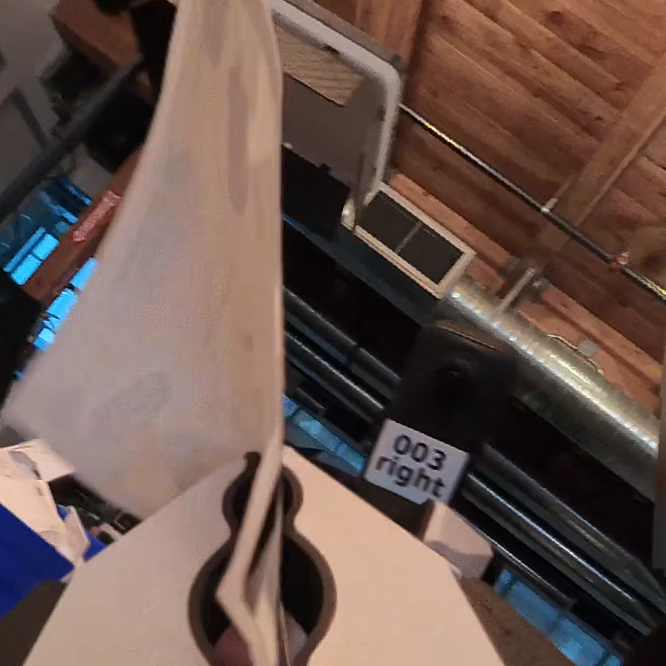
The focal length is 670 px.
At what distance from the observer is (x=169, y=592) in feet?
0.277

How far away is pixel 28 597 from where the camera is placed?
0.082 m

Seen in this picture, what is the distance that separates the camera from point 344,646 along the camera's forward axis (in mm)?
77

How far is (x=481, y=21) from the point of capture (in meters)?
3.641

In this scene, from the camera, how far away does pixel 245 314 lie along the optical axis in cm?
12.0

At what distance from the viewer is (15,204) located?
2.770 feet

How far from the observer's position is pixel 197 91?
4.90 inches

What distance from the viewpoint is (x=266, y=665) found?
0.089 metres

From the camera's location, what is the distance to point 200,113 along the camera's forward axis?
0.124 m
